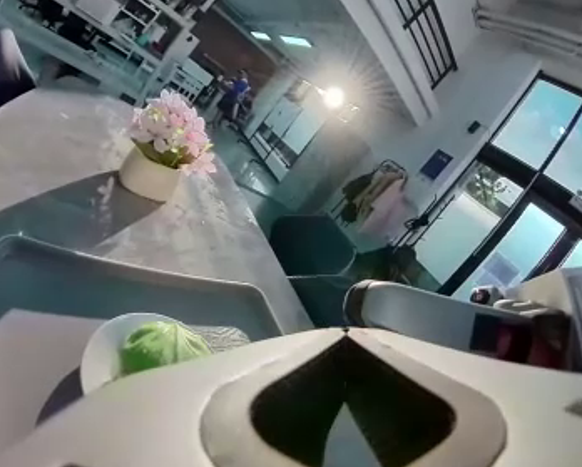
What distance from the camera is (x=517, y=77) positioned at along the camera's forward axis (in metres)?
2.44

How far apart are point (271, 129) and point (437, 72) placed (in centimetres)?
347.3

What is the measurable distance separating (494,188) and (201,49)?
5682 millimetres

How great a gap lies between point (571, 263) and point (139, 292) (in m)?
3.93

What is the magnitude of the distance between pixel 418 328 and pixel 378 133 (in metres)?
4.36

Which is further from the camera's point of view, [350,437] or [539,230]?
[539,230]

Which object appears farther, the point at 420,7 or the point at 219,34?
the point at 219,34

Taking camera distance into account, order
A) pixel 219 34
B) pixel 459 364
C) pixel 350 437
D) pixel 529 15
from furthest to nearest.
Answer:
pixel 219 34, pixel 529 15, pixel 350 437, pixel 459 364

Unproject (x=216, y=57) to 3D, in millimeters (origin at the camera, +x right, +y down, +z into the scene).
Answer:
(-1619, -3432, 4392)

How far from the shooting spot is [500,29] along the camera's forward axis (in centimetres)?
244.5

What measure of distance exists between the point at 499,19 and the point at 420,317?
5.22 meters

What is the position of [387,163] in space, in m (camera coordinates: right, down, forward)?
(1.380, -1.024, 3.389)

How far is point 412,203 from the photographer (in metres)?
3.25

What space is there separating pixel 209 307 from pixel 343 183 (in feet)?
12.72

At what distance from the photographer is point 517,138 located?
100.81 inches

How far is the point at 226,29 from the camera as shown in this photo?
162.76 inches

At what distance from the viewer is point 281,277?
611mm

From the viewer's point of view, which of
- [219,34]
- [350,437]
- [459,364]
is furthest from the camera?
[219,34]

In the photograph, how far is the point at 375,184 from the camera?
329.9cm

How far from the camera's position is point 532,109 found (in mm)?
2415

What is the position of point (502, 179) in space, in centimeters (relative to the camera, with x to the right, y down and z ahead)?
(290.2, -70.5, 268.4)

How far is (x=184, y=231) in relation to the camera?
505 millimetres

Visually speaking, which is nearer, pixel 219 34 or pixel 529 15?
pixel 529 15
